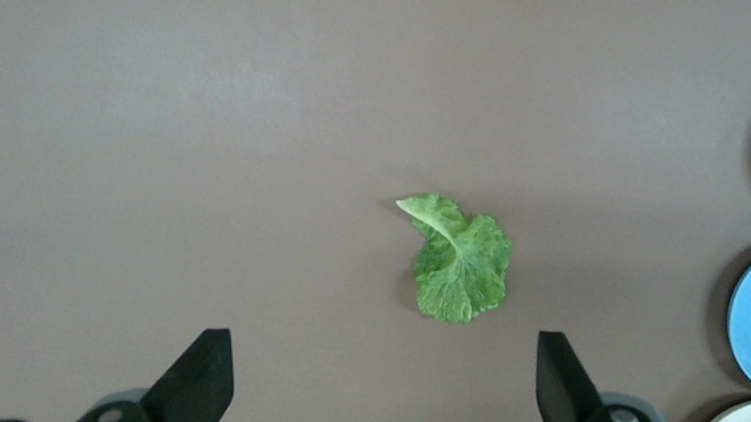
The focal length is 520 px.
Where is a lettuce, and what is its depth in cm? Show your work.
Pixel: (464, 257)
Edges: (449, 200), (473, 316)
Apparent size = √((473 − 449)² + (316 − 200)²) = 118 px
Real size ≈ 13.6 cm
Distance = focal length × real size ÷ apparent size = 520 × 13.6 ÷ 118 = 59.9 cm
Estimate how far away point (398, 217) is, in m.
0.604
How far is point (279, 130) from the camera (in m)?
0.588
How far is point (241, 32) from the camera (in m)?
0.578
